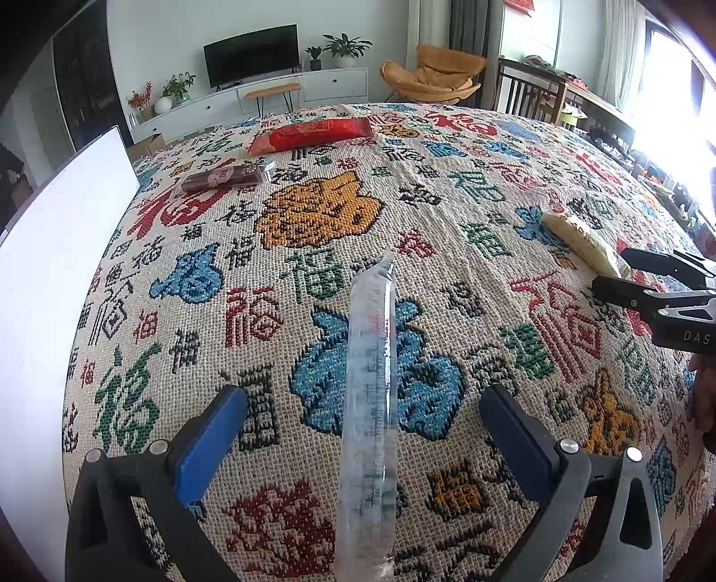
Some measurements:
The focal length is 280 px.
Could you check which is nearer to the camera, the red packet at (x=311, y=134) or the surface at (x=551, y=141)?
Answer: The red packet at (x=311, y=134)
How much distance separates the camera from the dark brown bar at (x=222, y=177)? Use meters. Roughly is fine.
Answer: 0.21 m
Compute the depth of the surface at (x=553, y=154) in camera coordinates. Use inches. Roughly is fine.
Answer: 12 in
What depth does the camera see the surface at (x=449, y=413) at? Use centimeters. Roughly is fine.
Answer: 10 cm
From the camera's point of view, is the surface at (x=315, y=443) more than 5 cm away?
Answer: Yes
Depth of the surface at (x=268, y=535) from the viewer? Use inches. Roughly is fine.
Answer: 3 in
